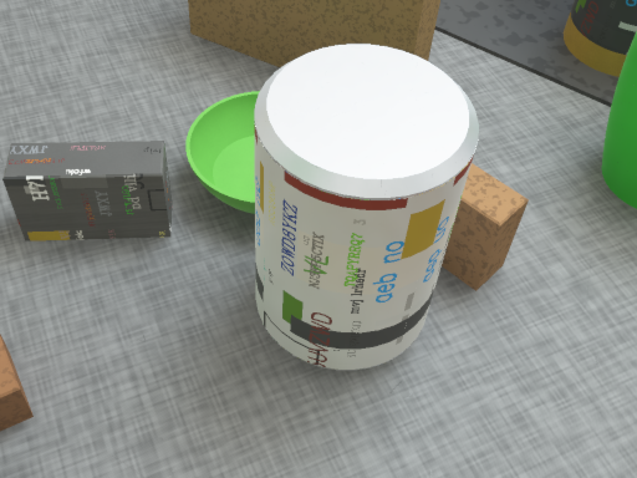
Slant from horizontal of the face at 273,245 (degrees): 90°
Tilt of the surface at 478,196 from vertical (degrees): 90°
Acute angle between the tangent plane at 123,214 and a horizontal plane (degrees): 90°
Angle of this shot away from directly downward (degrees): 40°
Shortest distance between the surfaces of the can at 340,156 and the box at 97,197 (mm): 47 mm
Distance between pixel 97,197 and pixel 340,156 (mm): 137 mm
